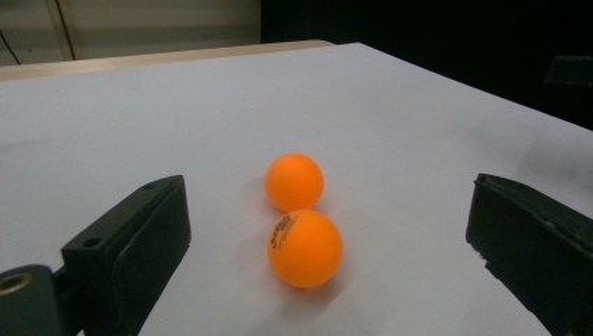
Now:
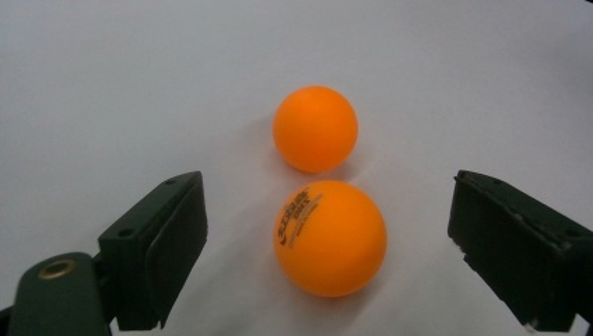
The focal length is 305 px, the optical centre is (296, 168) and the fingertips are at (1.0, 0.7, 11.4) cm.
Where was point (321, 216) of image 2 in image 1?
[299, 228]
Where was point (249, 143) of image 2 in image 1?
[246, 196]
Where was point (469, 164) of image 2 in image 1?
[412, 210]
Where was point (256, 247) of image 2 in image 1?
[254, 263]
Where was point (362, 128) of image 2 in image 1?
[328, 183]
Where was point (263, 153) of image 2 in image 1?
[257, 202]
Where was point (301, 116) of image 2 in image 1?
[284, 172]
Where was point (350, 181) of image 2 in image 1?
[319, 213]
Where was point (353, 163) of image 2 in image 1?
[323, 208]
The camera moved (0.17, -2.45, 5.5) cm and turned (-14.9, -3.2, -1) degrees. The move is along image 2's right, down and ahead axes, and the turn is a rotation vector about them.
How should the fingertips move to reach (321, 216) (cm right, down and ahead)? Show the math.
Match in image 1: (299, 228)
Lens distortion: small
Corrected for the turn = (299, 228) rotated by (14.9, 3.2, 1) degrees = (316, 148)
Disparity in y = 148 − 216 = -68 px
Pixels from centre = 148 − 168 = -20 px
Depth = (focal length × move down − pixels from centre × move ahead) / disparity = (305 × (-2.45) − (-20) × 5.5) / (-68) = (-747.25 − (-110)) / (-68) = -637.25 / (-68) = 9.4 cm
Right of the camera = (x − centre x) × depth / focal length = (321 − 296) × 9.4 / 305 = 0.8 cm
Down from the camera = (y − centre y) × depth / focal length = (216 − 168) × 9.4 / 305 = 1.5 cm
Offset = (right, down, depth) − fingertips = (0.8, 1.5, 9.4) − (1.0, 0.7, 11.4) = (-0.2, 0.8, -2.0) cm
Between the fingers? yes
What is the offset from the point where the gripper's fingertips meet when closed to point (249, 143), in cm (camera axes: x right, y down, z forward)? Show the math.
Match in image 1: (246, 196)
Lens distortion: small
Corrected for the turn = (246, 196) rotated by (14.9, 3.2, 1) degrees = (263, 115)
Disparity in y = 115 − 143 = -28 px
Pixels from centre = 115 − 168 = -53 px
Depth = (focal length × move down − pixels from centre × move ahead) / disparity = (305 × (-2.45) − (-53) × 5.5) / (-28) = (-747.25 − (-291.5)) / (-28) = -455.75 / (-28) = 16.3 cm
Right of the camera = (x − centre x) × depth / focal length = (249 − 296) × 16.3 / 305 = -2.5 cm
Down from the camera = (y − centre y) × depth / focal length = (143 − 168) × 16.3 / 305 = -1.3 cm
Offset = (right, down, depth) − fingertips = (-2.5, -1.3, 16.3) − (1.0, 0.7, 11.4) = (-3.5, -2.0, 4.9) cm
Between the fingers? no
